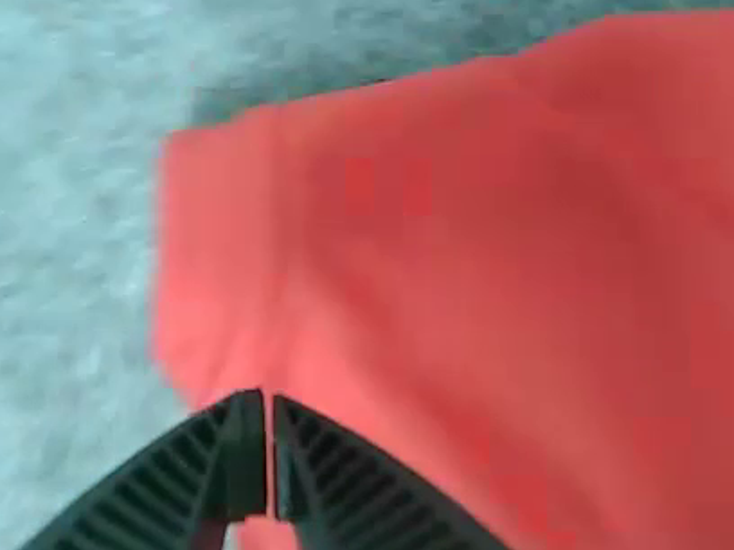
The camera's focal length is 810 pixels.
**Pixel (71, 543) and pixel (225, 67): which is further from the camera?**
pixel (225, 67)

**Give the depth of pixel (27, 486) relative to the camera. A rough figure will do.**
about 0.20 meters

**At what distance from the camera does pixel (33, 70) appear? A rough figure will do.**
about 0.20 meters

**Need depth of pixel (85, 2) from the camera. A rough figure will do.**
about 0.20 meters

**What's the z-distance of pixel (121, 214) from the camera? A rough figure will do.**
about 0.20 meters

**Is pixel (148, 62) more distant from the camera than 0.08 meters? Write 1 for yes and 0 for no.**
1

